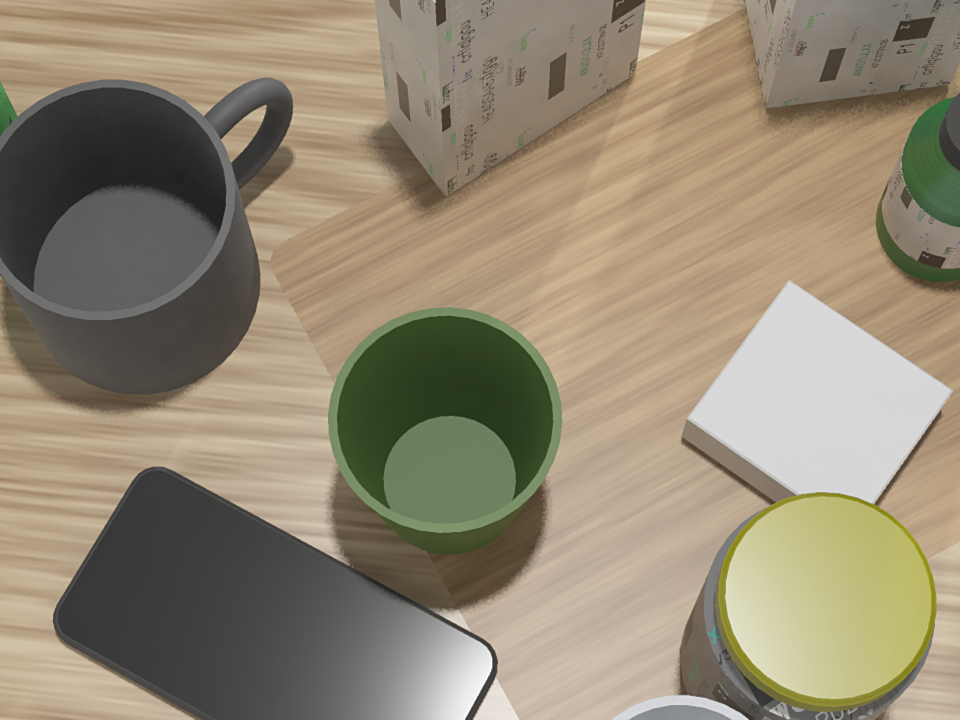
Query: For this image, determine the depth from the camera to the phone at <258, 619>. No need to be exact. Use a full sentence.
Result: The phone at <258, 619> lies at roughly 80 cm from the camera.
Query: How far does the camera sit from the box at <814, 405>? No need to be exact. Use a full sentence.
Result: The camera sees the box at <814, 405> at a depth of 81 cm.
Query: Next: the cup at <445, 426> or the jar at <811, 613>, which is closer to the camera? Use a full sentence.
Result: In the comparison between the cup at <445, 426> and the jar at <811, 613>, the closer to the camera is the jar.
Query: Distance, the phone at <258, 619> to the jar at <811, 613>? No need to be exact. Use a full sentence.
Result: The real-world distance between the phone at <258, 619> and the jar at <811, 613> is approximately 21 cm.
